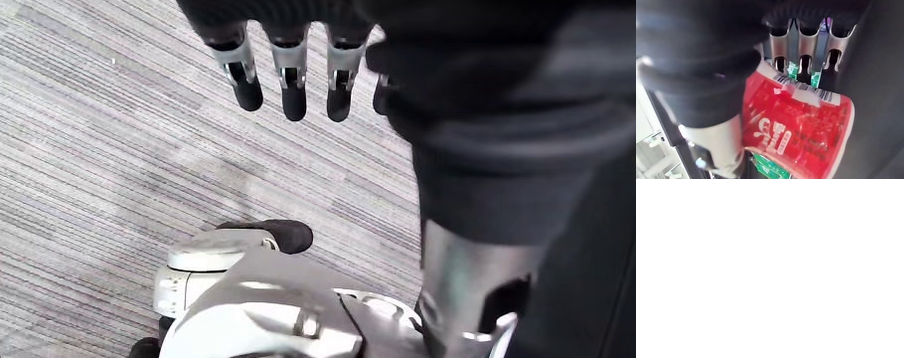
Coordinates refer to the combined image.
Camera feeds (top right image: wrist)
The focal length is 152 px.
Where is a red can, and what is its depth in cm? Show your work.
Position in the image: (797, 131)
Edges: (776, 162), (808, 86)
Apparent size = √((808 − 776)² + (162 − 86)²) = 82 px
Real size ≈ 4.9 cm
Distance from the camera = focal length × real size ÷ apparent size = 152 × 4.9 ÷ 82 = 9.1 cm
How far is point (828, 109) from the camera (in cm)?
8.9
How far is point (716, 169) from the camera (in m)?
0.08
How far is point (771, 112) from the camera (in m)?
0.09
